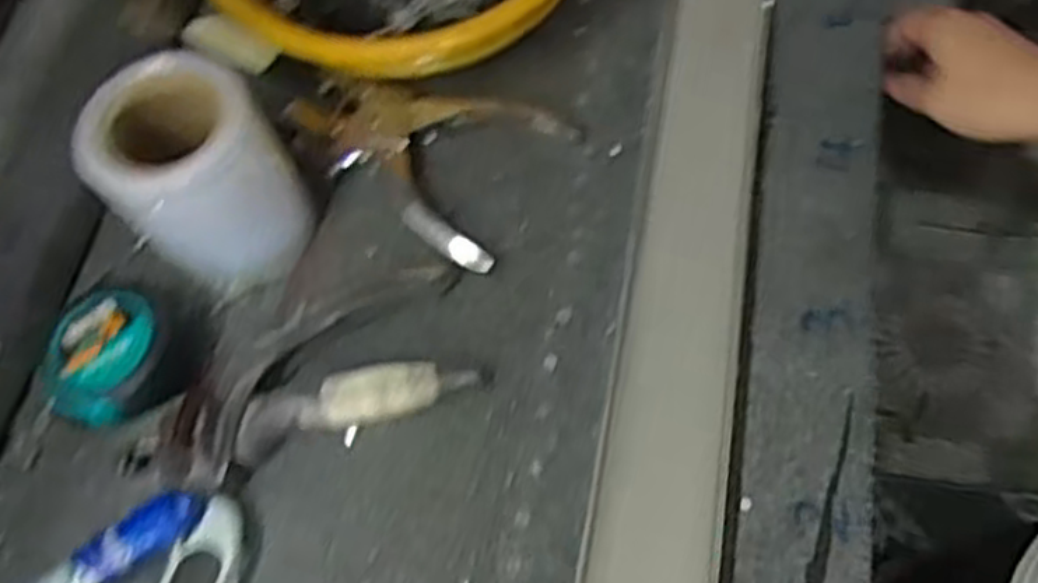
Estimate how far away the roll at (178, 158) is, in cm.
50.6
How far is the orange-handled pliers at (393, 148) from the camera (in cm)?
57.2
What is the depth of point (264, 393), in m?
0.48
